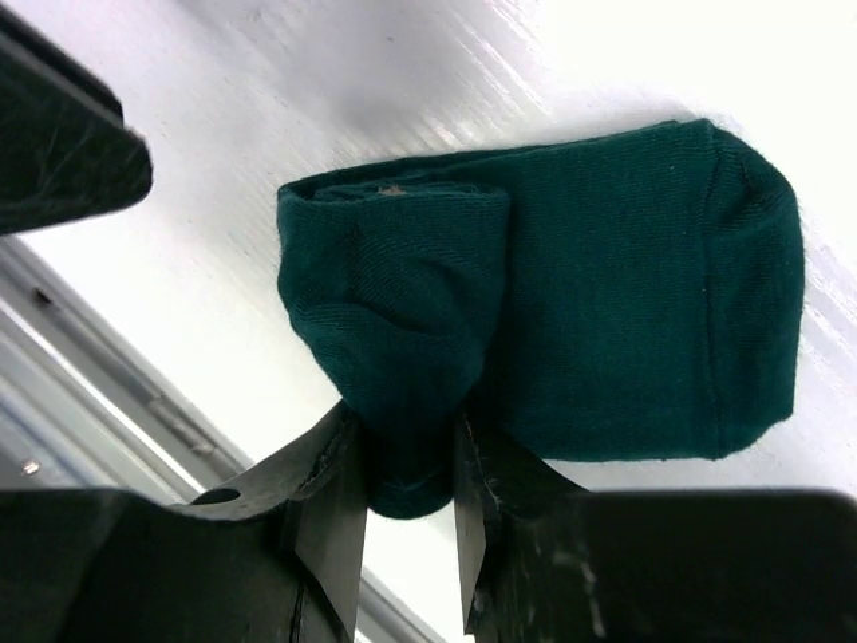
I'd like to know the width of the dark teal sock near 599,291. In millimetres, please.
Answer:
104mm.
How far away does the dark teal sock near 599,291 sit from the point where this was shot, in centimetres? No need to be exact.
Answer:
12cm.
